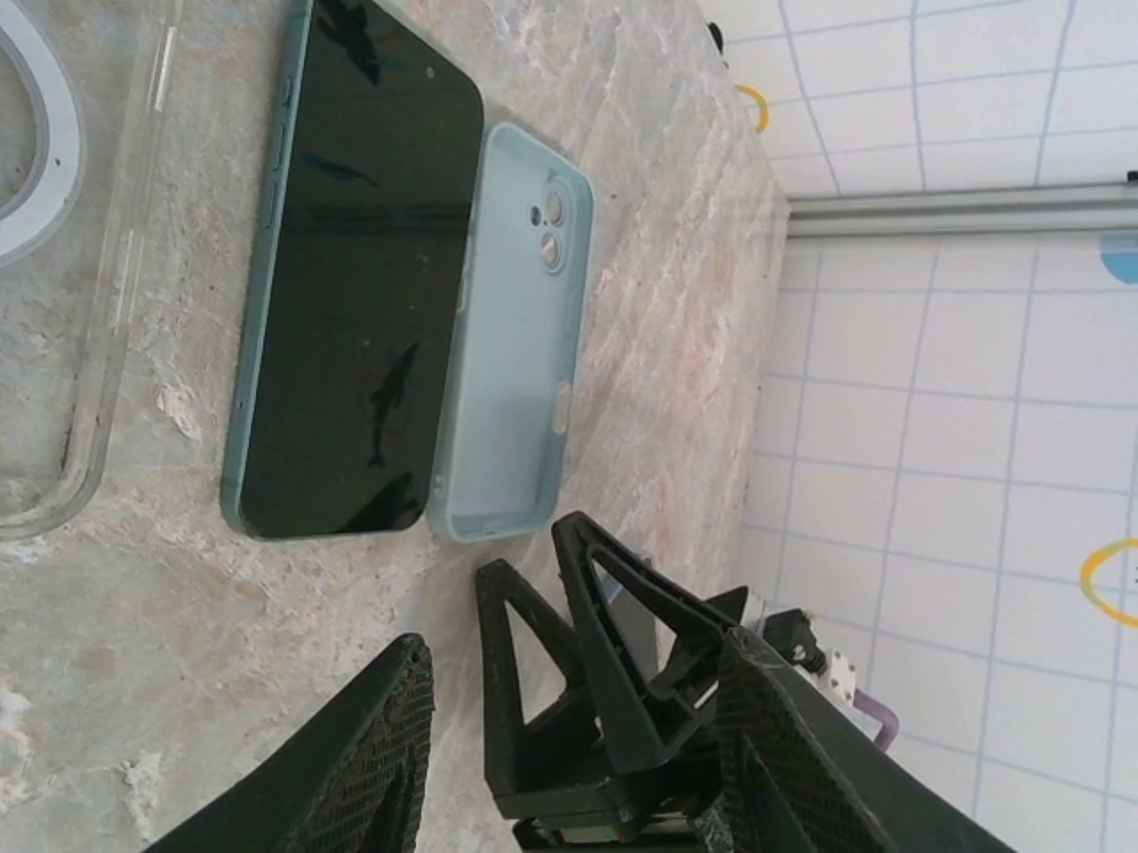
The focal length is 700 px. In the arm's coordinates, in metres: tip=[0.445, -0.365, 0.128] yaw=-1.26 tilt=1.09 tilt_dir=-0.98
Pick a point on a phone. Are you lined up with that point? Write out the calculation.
Phone: at (358, 286)
Where the gripper would land, going straight down: (104, 525)
Gap right in the image: about 0.070 m
Gap up in the image: about 0.049 m
Image right, in the arm's axes = (cos(yaw), sin(yaw)) = (cos(-1.26), sin(-1.26)) = (0.306, -0.952)
Image up, in the arm's axes = (-sin(yaw), cos(yaw)) = (0.952, 0.306)
Move = gap right * image right + gap up * image up = 0.070 * (0.306, -0.952) + 0.049 * (0.952, 0.306) = (0.068, -0.052) m
New position = tip + move = (0.445, -0.365) + (0.068, -0.052) = (0.513, -0.417) m
Length of the move = sqrt(0.068^2 + (-0.052)^2) = 0.086 m
Lined up (within 0.02 m)? 0.086 >= 0.02, so no
